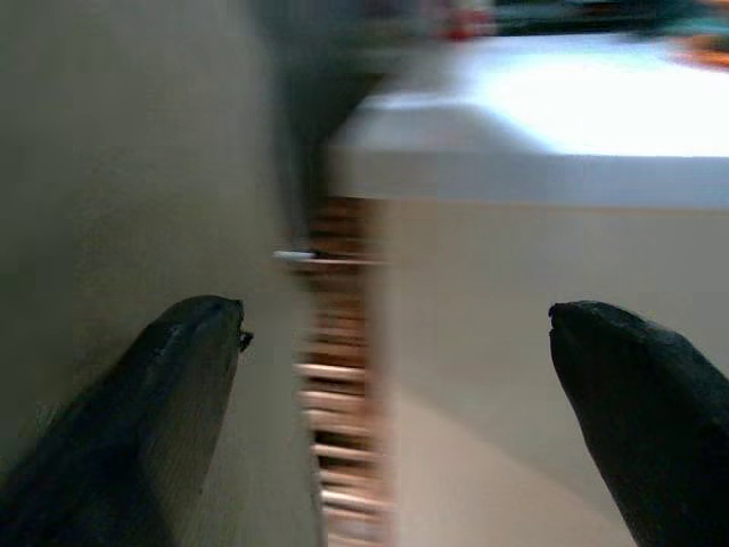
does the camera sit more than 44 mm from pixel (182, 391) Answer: Yes
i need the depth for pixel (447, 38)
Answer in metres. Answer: Maybe 0.874 m.
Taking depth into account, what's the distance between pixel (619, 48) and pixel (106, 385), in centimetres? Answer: It's about 93.6 cm.
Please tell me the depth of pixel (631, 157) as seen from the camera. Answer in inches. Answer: Looks like 10.6 in.
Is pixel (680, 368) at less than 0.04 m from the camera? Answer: No
